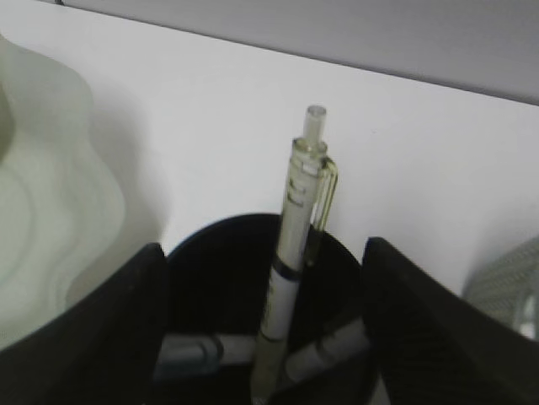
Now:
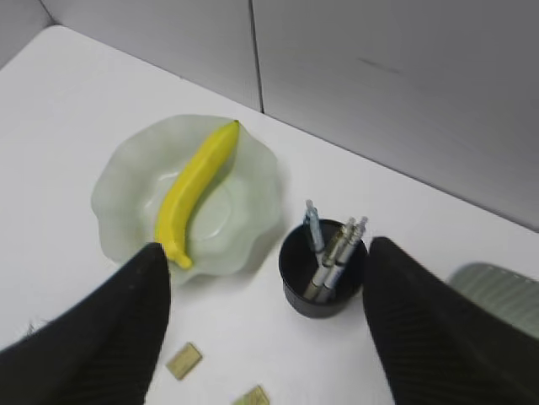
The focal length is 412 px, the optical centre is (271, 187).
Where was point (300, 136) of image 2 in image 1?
[141, 33]
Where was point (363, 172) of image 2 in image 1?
[276, 78]
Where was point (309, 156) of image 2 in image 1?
[168, 69]
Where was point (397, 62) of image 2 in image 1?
out of view
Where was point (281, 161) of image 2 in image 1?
[116, 90]
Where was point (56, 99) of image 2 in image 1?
out of view
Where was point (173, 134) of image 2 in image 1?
out of view
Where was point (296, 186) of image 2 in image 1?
[157, 132]
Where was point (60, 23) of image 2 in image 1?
out of view
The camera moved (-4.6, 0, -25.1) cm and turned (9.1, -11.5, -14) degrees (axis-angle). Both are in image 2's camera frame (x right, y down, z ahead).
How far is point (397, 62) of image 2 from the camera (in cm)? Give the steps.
In image 1: out of view, so can't triangulate
Estimated depth ≈ 37.6 cm
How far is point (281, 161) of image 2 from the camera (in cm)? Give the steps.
In image 1: (116, 90)
Lens distortion: small
Without the rotation = (116, 90) rotated by (-9.1, 11.5, 14) degrees = (225, 137)
Parallax in x = 225 - 281 = -56 px
Pixels from centre = 225 - 271 = -46 px
Depth = (focal length * move right - pixels from centre * move ahead) / parallax = (412 * (-4.6) - (-46) * (-25.1)) / (-56) = (-1895.2 - 1154.6) / (-56) = -3049.8 / (-56) = 54.5 cm
